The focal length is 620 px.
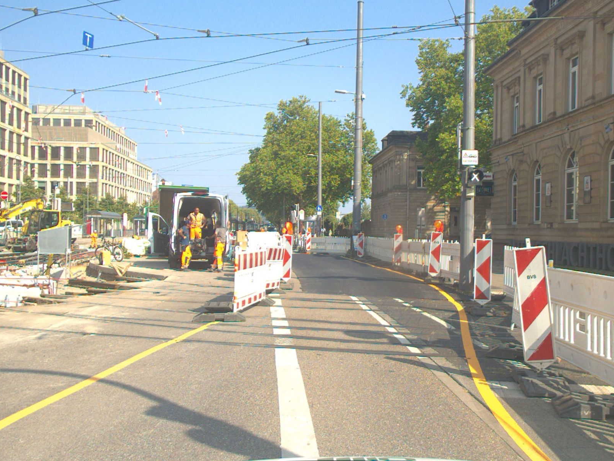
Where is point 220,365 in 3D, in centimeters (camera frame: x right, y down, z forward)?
(-90, 135, 654)

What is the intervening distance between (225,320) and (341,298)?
376 centimetres

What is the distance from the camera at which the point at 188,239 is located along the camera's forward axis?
22.6m

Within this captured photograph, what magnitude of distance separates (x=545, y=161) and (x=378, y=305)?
18472mm

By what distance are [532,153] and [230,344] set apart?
24358 mm

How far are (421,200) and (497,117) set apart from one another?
91.6ft

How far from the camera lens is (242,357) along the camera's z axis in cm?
695

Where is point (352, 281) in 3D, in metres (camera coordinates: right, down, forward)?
(1.20, 1.27, 16.08)

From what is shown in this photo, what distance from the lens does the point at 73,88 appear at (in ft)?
63.7

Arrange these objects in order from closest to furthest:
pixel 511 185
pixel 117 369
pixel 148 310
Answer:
pixel 117 369 → pixel 148 310 → pixel 511 185

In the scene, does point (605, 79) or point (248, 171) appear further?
point (248, 171)

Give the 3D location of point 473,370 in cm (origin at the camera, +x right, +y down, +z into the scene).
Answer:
(173, 138, 638)

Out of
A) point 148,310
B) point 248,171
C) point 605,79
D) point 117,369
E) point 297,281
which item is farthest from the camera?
point 248,171

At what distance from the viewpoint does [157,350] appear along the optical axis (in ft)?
24.2

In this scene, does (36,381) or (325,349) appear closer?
(36,381)

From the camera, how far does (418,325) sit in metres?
9.36

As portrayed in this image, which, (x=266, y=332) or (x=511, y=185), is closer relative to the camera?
(x=266, y=332)

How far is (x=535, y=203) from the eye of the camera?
2900cm

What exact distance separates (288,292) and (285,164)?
63.1 meters

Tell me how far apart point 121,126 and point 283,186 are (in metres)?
49.6

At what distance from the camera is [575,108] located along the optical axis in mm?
23958

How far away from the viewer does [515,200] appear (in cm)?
3319

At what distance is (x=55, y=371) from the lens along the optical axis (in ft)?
20.8
